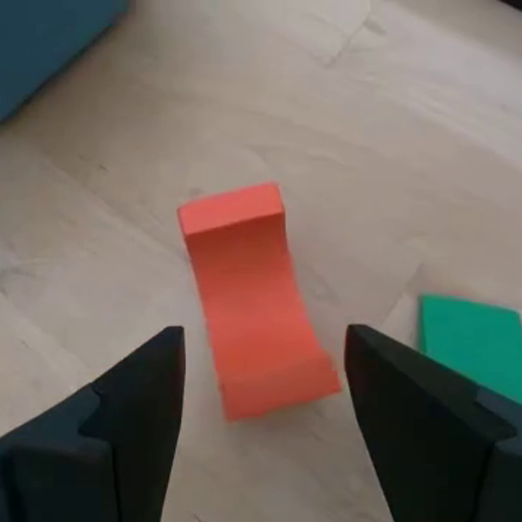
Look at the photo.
Required end-effector translation to the flat green block near column 479, row 348? I can touch the flat green block near column 479, row 348 with my fingertips by moving 0.06 m to the right, 0.01 m down and 0.02 m forward.
Along the approach direction, how far is the red arch-shaped block near column 251, row 296 past the fingertips? In the pointing direction, the distance still to close between the jaws and the red arch-shaped block near column 251, row 296 is 0.03 m.
